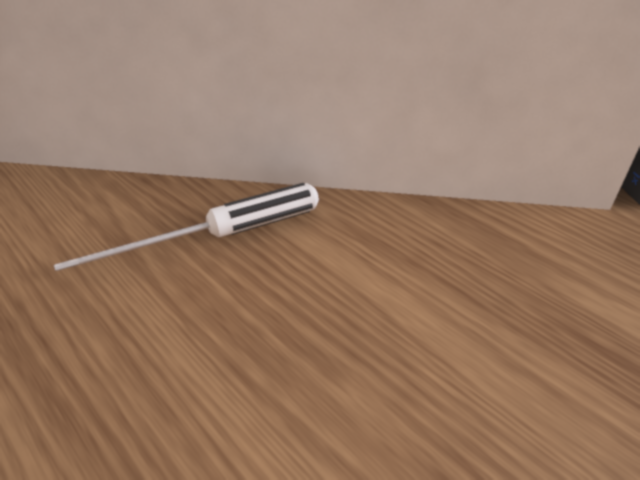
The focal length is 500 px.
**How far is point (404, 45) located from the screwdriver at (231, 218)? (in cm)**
11.6

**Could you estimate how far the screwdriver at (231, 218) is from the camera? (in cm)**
24.5

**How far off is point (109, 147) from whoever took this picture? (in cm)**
29.2

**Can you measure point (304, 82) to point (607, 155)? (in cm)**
15.8

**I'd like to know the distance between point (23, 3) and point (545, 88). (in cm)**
25.6

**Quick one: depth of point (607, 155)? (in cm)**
25.2

